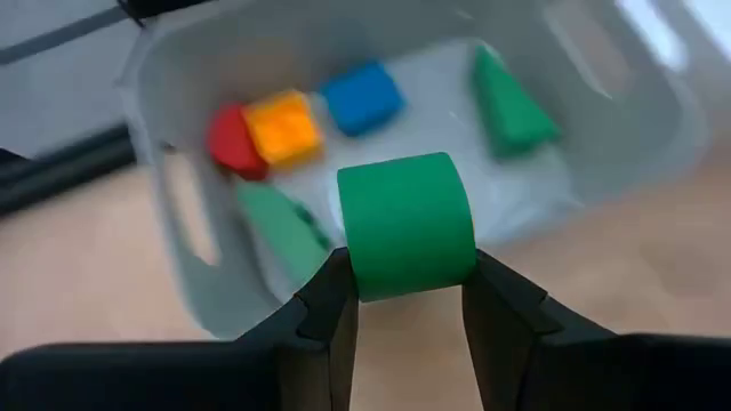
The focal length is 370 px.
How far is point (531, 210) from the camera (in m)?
0.201
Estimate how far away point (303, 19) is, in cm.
17.6
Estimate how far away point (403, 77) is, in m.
0.224
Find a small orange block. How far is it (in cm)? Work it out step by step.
Position in the image: (280, 121)
Opposite edges: (271, 98), (296, 162)
Span in pixels = sqrt((296 - 271)^2 + (162 - 98)^2) = 69 px
True span ≈ 3.7 cm
Depth = focal length * true span / span in pixels = 370 * 3.7 / 69 = 19.8 cm
